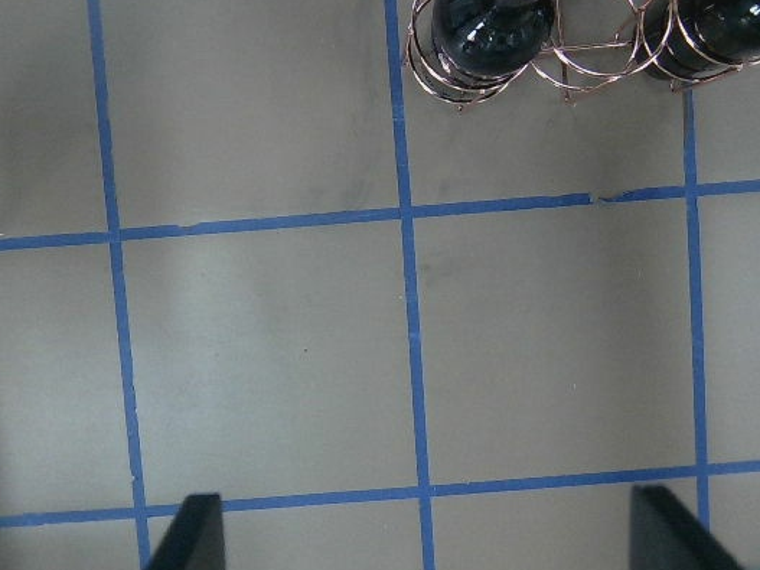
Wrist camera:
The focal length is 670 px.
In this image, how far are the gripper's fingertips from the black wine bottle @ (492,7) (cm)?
~27.9 cm

